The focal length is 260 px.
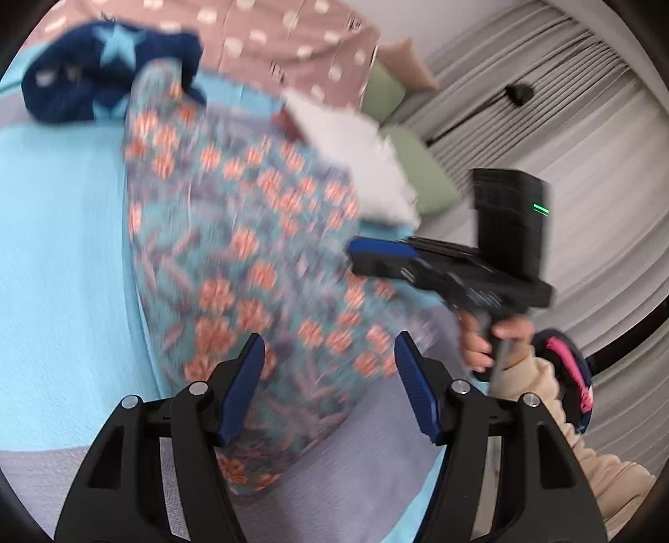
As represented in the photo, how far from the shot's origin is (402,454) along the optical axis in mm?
214

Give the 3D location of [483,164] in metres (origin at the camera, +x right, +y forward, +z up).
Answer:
(0.793, 1.097, 0.557)

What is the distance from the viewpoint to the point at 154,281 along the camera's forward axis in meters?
0.144

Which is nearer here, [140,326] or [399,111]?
[140,326]

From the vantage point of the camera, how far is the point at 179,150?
7.47 inches

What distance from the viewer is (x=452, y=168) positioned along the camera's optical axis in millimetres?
1208

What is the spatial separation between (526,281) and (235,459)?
0.249 meters

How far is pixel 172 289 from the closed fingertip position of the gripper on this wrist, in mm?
112

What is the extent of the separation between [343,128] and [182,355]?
42.3 centimetres

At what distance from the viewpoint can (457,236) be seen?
1.247m

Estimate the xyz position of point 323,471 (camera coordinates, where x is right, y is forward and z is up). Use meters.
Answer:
(-0.006, 0.153, -0.155)

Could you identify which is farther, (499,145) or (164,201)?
(499,145)

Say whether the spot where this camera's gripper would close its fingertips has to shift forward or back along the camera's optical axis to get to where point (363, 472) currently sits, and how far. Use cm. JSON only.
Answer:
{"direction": "forward", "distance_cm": 4.3}

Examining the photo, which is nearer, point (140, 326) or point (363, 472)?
point (140, 326)

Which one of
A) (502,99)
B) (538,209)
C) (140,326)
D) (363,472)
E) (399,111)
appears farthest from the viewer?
(399,111)

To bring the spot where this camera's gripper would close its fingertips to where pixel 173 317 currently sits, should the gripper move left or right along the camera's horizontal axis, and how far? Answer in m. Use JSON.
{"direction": "left", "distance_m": 0.103}

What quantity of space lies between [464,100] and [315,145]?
1.350 metres

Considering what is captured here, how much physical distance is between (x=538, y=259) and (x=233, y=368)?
0.224 m

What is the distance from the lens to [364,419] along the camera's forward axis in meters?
0.208

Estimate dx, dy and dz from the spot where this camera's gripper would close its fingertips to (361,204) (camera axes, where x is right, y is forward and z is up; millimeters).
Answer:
(40, 209, 124)

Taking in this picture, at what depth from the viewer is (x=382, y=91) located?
108.5 cm

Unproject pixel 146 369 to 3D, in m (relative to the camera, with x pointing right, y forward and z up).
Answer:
(-0.110, 0.115, -0.059)

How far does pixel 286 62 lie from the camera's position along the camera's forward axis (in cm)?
65.6

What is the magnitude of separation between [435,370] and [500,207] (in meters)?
0.158

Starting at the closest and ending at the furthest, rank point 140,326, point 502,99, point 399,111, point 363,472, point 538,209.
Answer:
point 140,326 < point 538,209 < point 363,472 < point 502,99 < point 399,111

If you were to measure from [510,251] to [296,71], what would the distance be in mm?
908

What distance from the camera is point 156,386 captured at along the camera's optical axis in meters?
0.114
